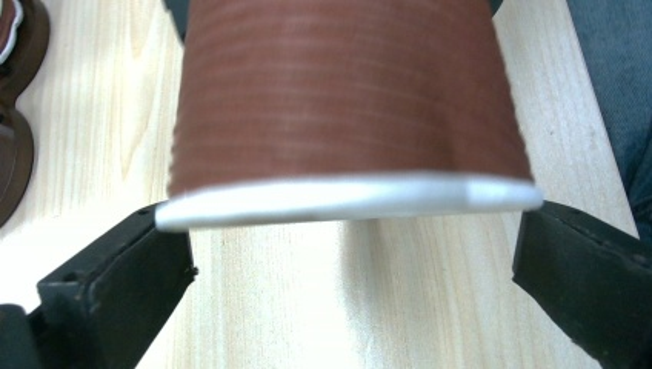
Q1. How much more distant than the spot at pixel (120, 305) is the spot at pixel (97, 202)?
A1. 14.7 cm

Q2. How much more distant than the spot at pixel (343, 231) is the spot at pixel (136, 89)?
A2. 5.6 cm

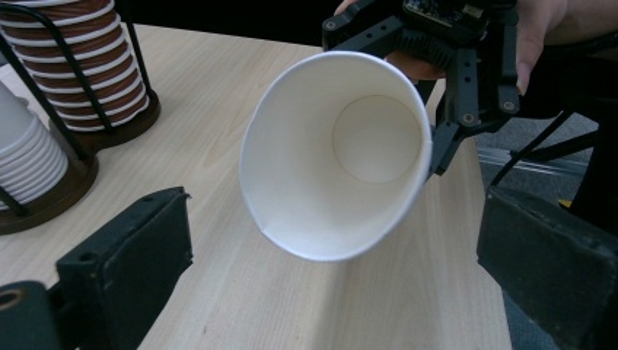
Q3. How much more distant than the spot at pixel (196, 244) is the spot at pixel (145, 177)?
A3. 4.5 cm

